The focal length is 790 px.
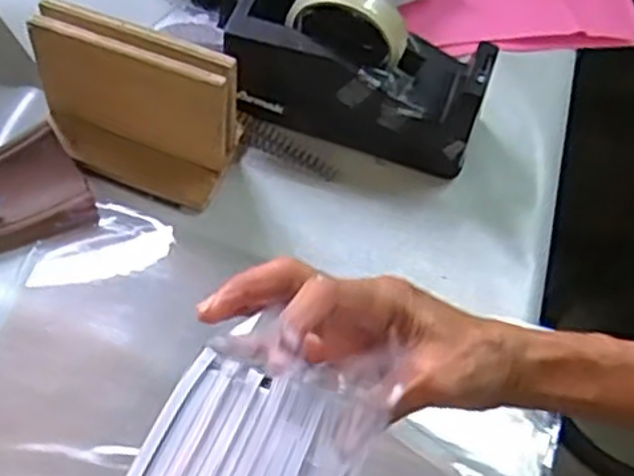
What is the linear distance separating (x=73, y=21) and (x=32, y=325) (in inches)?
8.91

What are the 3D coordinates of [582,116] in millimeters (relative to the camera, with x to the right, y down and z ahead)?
(443, -205, 1443)

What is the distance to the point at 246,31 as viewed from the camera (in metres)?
0.606

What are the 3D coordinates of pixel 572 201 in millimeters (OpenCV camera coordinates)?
(465, -66, 1570)

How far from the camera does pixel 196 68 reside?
0.553m

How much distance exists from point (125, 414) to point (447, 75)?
1.152 ft

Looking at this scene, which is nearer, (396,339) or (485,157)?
(396,339)

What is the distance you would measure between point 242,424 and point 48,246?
0.317 metres

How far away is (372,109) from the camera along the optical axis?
62.7 cm

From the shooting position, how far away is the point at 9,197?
23.36 inches

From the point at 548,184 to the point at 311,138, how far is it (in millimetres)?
193

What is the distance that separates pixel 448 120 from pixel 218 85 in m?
0.178

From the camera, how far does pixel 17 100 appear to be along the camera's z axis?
65.9 cm

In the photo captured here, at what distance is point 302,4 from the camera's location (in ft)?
1.964

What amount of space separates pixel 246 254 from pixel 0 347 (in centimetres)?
19.6

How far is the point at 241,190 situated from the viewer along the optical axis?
2.086ft

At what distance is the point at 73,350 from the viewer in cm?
55.9

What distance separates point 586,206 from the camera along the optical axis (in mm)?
1567

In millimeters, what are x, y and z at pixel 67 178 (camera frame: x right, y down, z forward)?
(-198, -47, 607)
